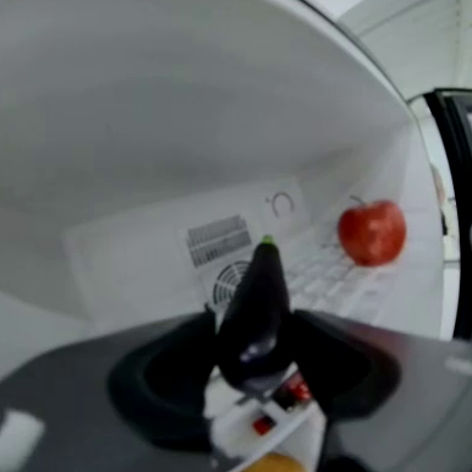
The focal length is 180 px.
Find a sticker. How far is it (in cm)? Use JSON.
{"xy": [219, 241], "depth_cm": 23.6}
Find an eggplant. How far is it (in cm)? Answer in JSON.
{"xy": [256, 308], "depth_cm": 9.4}
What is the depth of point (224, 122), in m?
0.09
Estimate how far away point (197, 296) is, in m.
0.21
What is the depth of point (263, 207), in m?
0.28
